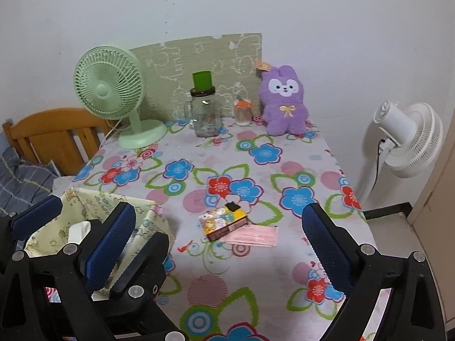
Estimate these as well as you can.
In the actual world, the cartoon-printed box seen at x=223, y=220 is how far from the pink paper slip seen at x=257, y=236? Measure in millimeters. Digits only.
61
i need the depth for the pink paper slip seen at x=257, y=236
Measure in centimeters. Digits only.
31.3
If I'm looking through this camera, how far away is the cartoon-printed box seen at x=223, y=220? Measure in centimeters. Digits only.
32.1
